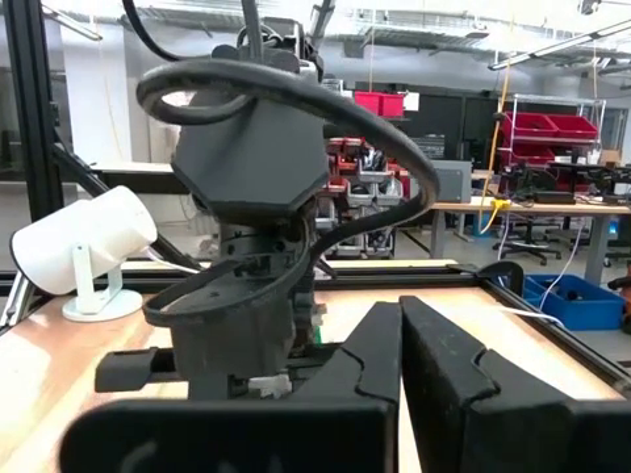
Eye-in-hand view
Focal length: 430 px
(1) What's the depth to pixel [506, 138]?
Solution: 363.1 centimeters.
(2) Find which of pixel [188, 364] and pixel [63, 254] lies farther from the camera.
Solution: Pixel [63, 254].
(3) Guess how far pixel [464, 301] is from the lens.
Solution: 69.3 centimeters.
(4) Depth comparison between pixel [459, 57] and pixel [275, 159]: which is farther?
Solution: Pixel [459, 57].
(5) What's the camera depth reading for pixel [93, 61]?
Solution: 454.9 centimeters.
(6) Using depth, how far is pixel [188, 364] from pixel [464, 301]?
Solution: 59.0 centimeters.
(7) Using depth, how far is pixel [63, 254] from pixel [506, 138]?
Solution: 375.8 centimeters.
